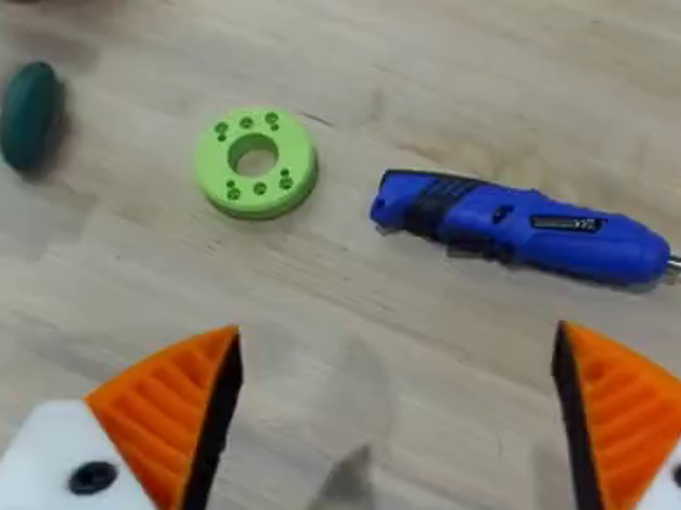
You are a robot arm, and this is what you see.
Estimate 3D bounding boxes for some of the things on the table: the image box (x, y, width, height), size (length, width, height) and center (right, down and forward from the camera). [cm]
green plastic ring: [195, 108, 122, 111], [8.7, 8.6, 2.2], [-6.0, -6.5, 48.9] cm

